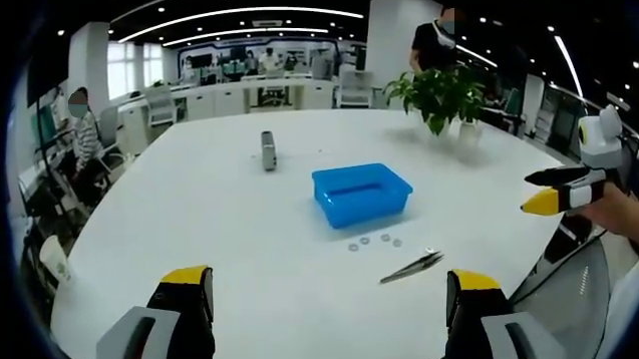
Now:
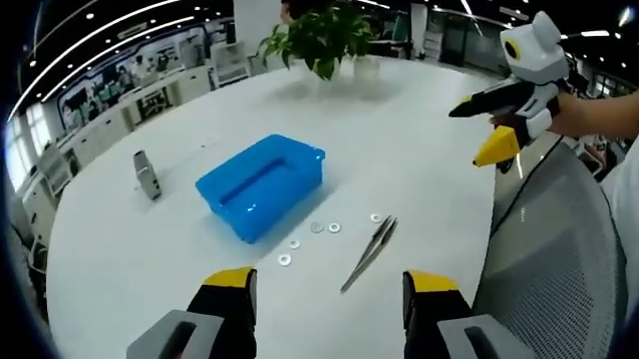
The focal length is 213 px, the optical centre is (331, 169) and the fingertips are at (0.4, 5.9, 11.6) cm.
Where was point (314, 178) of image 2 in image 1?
[398, 205]
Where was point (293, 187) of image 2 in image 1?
[380, 205]
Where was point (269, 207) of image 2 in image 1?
[357, 211]
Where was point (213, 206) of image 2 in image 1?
[317, 193]
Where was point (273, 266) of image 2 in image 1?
[344, 248]
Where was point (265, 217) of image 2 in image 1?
[351, 216]
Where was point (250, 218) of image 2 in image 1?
[341, 213]
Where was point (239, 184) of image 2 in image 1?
[341, 188]
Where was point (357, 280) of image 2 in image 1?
[395, 281]
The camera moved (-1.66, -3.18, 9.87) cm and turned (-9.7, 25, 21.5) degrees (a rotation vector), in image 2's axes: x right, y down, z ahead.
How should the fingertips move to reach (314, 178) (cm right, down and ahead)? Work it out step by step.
In image 1: (398, 205)
Lens distortion: small
Corrected for the turn = (398, 205) rotated by (9.7, -25, -21.5) degrees = (306, 159)
Shift in y = 159 - 178 = -19 px
Pixels from centre = 159 - 169 = -10 px
Depth = (focal length * move down - pixels from centre * move ahead) / shift = (213 * (-3.18) - (-10) * 9.87) / (-19) = (-677.34 - (-98.7)) / (-19) = -578.64 / (-19) = 30.5 cm
Right of the camera = (x - centre x) * depth / focal length = (314 - 331) * 30.5 / 213 = -2.4 cm
Down from the camera = (y - centre y) * depth / focal length = (178 - 169) * 30.5 / 213 = 1.3 cm
Offset = (right, down, depth) - fingertips = (-2.4, 1.3, 30.5) - (0.4, 5.9, 11.6) = (-2.8, -4.6, 18.9) cm
Between the fingers? no
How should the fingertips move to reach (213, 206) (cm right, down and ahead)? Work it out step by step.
In image 1: (317, 193)
Lens distortion: too large to triangulate
Depth by eye ≈ 23.8 cm
Right of the camera ≈ -15.1 cm
Down from the camera ≈ 4.7 cm
Offset = (right, down, depth) - fingertips = (-15.1, 4.7, 23.8) - (0.4, 5.9, 11.6) = (-15.5, -1.2, 12.2) cm
Between the fingers? no
